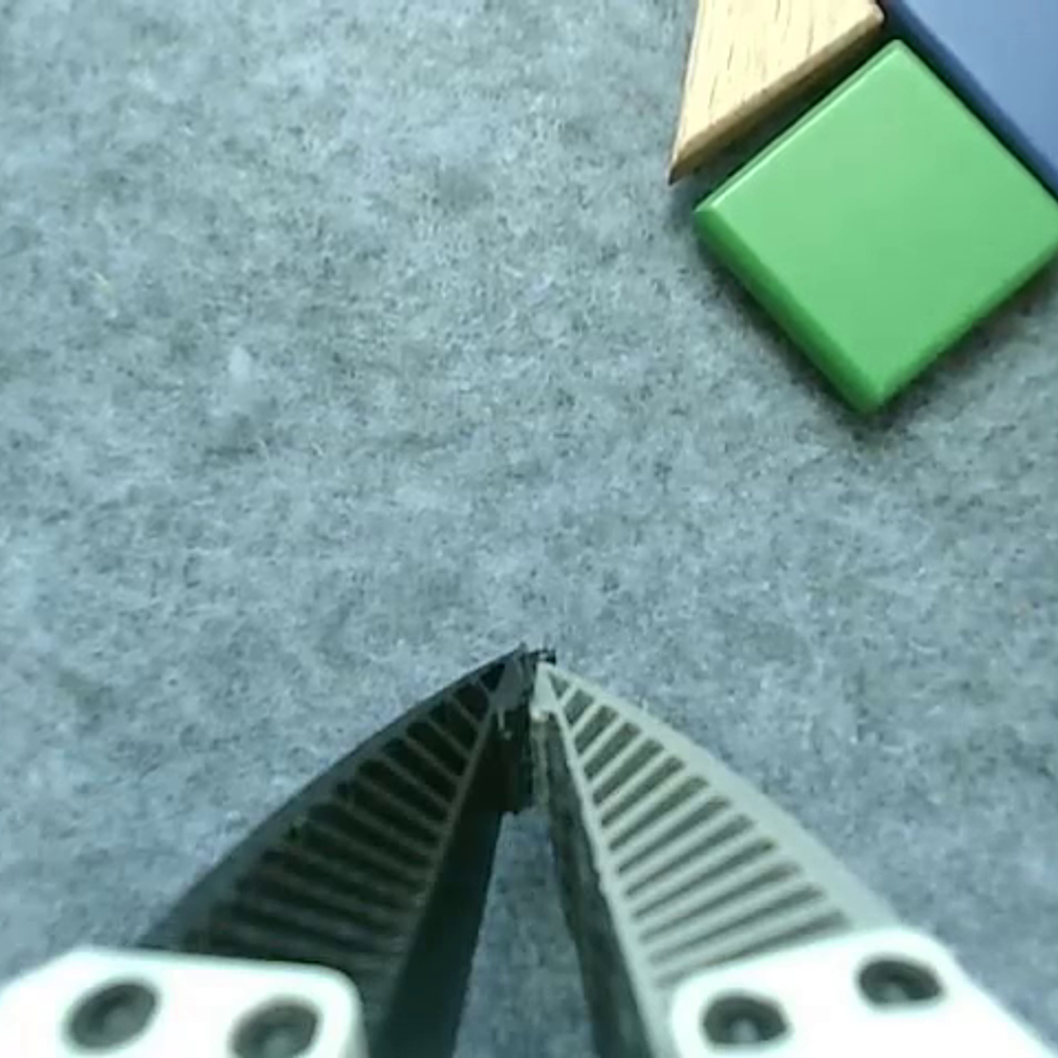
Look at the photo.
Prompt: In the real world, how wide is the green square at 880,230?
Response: My estimate is 3.5 cm.

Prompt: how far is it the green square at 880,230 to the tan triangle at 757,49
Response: They're about 2.9 cm apart.

